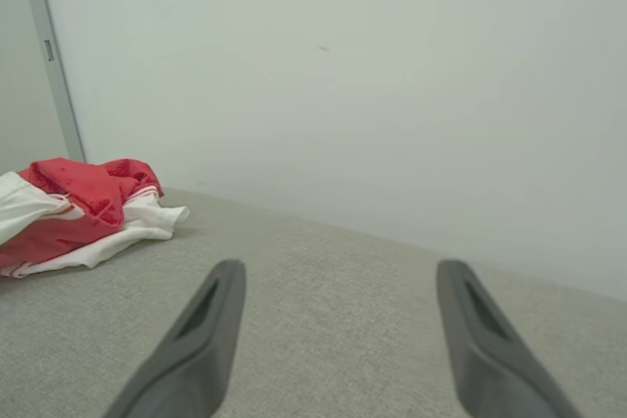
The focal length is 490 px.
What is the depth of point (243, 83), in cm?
72.6
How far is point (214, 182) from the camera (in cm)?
84.3
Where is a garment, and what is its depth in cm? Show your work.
Position in the image: (62, 212)
Opposite edges: (4, 174), (30, 274)
Size in the image = √((30 − 4)² + (274 − 174)²) = 103 px
Real size ≈ 8.4 cm
Depth = focal length × real size ÷ size in the image = 490 × 8.4 ÷ 103 = 40.0 cm
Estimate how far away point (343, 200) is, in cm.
70.1
